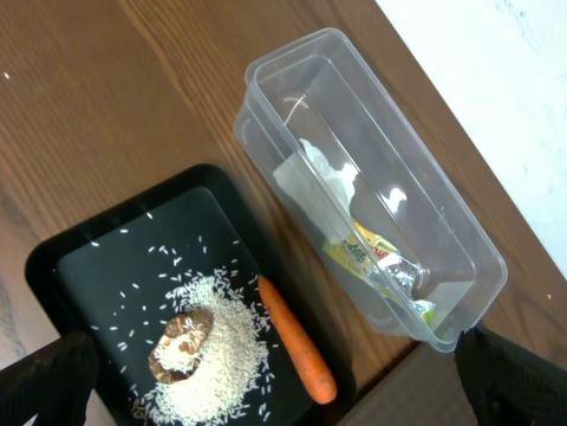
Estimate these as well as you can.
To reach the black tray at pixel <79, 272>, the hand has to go left.
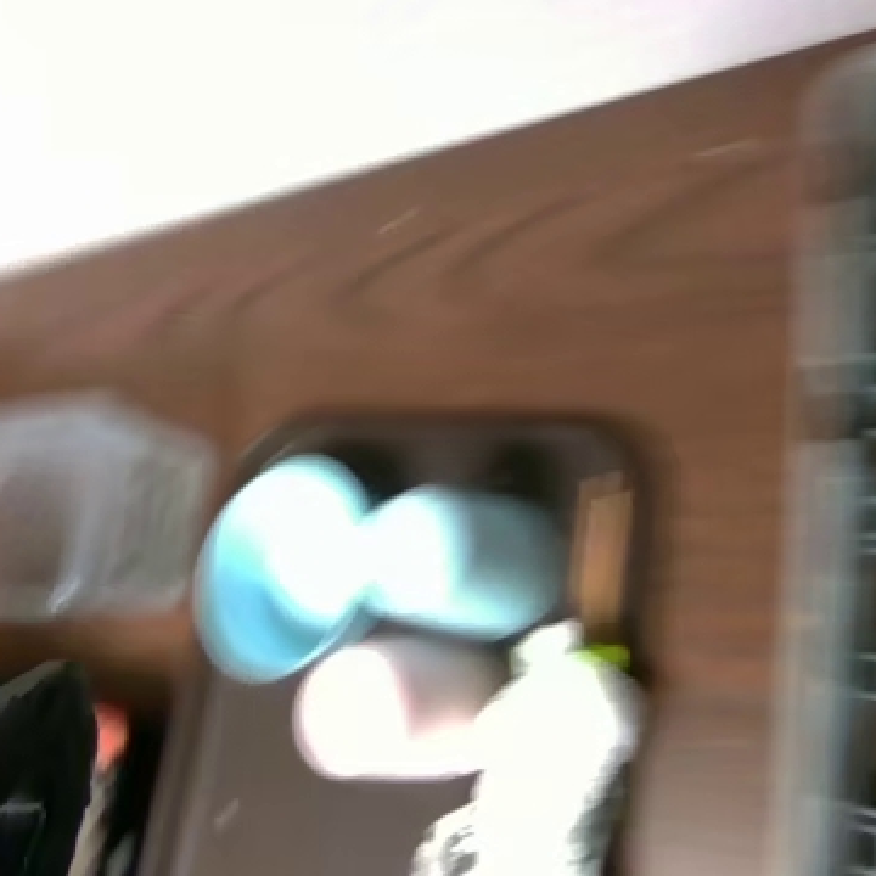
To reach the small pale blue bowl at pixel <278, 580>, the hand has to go left.
